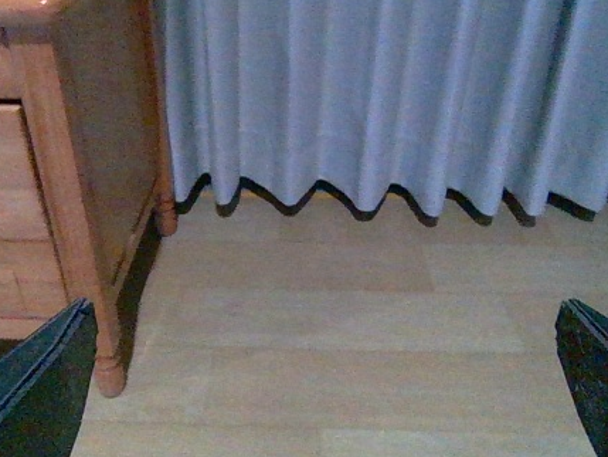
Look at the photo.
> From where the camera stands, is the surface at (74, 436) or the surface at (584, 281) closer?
The surface at (74, 436).
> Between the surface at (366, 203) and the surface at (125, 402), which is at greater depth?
Probably the surface at (366, 203).
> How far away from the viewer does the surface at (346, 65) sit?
That's 888mm.
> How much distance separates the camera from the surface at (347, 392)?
Depth: 764mm.
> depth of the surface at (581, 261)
About 1012mm.
